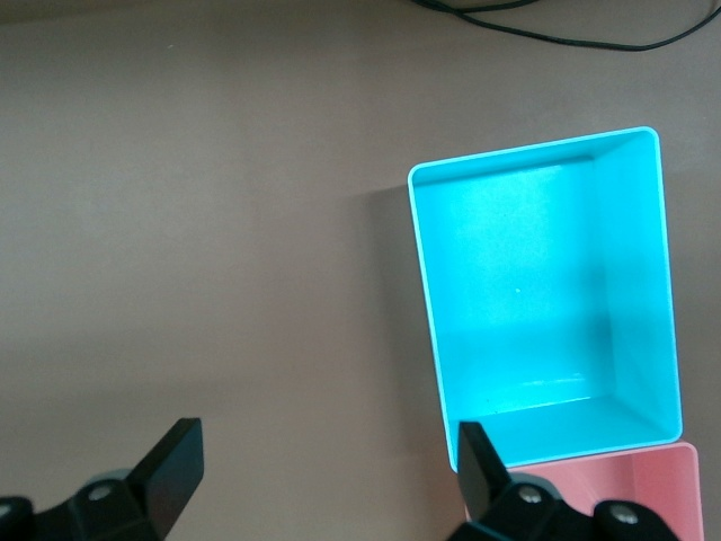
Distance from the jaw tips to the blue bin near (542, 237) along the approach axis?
36 cm
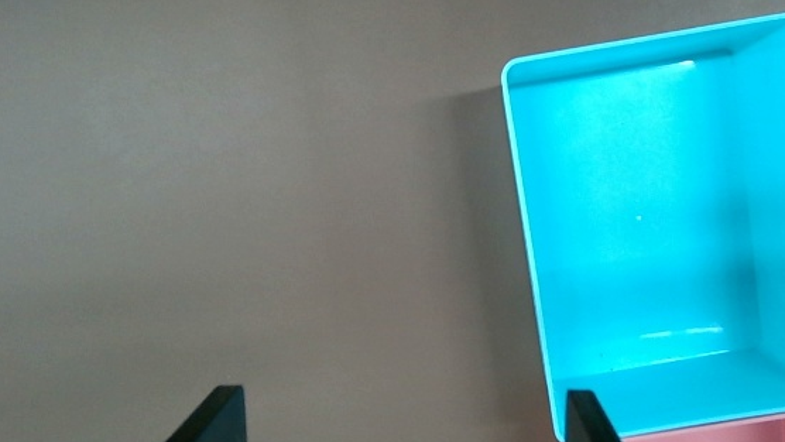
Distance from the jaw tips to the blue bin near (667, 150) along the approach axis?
37 cm
